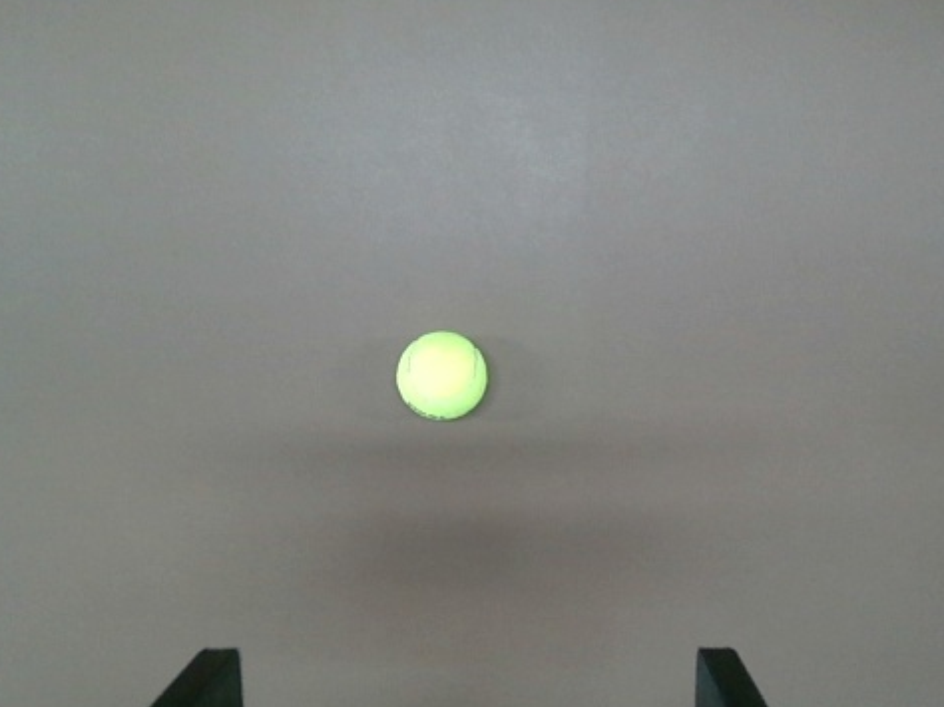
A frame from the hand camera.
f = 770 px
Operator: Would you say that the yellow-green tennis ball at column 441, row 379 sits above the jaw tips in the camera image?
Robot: Yes.
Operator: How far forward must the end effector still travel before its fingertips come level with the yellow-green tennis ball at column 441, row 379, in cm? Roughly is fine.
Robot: About 40cm.
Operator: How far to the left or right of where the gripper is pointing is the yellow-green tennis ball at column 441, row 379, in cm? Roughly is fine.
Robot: My estimate is 5cm left.
